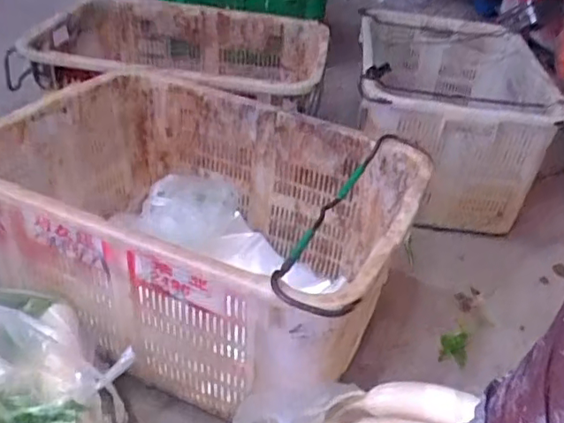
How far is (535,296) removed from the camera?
3.909 ft

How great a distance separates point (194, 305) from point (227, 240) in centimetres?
39.5

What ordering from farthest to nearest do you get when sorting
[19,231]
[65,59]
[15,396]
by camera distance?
[65,59] > [19,231] > [15,396]

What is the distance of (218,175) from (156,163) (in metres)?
0.129

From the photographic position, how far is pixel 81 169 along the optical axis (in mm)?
1087

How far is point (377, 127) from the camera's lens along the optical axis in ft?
3.955

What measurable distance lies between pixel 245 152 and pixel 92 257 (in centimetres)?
42.0

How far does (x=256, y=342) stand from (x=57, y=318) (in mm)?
292

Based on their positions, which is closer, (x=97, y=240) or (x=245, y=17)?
(x=97, y=240)

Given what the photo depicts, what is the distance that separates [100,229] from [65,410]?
216 millimetres

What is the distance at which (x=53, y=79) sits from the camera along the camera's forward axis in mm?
1148

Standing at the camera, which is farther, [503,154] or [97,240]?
[503,154]

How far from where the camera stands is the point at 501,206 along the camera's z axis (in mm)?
1287

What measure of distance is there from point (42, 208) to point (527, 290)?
98.0 centimetres

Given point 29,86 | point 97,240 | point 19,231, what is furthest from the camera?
point 29,86

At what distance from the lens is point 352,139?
1040 millimetres

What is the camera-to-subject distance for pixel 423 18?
5.112 ft

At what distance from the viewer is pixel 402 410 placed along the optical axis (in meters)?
0.827

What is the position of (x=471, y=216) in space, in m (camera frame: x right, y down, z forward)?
(0.446, 0.012, 1.310)

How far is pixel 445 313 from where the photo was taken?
1.177 meters

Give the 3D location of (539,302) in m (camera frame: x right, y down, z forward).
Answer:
(0.547, 0.193, 1.171)

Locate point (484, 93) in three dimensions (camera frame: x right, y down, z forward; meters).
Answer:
(0.557, -0.325, 1.529)

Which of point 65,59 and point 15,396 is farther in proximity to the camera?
point 65,59
